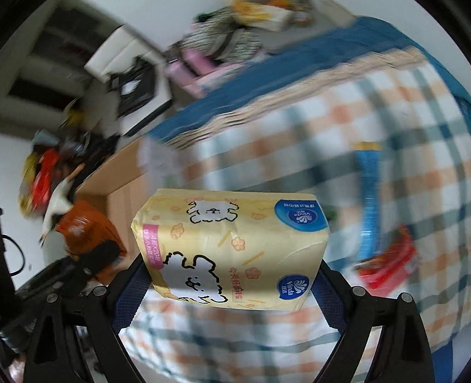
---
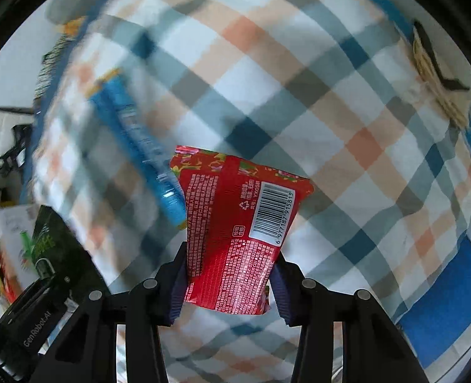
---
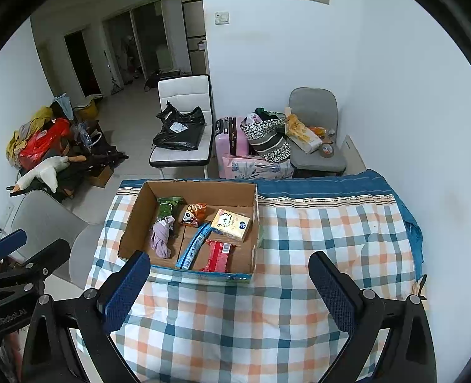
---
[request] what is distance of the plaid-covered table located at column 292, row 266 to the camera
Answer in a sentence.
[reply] I'd say 477 millimeters.
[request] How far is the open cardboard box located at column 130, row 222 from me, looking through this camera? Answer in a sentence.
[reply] It's roughly 456 millimeters from the lens.
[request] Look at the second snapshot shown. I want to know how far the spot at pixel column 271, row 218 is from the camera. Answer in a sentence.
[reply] Its depth is about 89 millimeters.
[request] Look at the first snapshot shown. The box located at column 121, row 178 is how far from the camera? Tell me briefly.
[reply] Estimated at 398 millimeters.
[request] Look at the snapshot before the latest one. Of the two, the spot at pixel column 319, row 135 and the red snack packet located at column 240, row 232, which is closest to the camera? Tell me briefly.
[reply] Closer: the red snack packet located at column 240, row 232
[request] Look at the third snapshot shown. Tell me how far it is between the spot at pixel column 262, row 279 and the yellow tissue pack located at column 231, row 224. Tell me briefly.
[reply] Around 167 millimeters, point to point.
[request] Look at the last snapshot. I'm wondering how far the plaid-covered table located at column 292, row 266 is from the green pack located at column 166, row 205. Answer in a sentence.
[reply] My estimate is 401 millimeters.
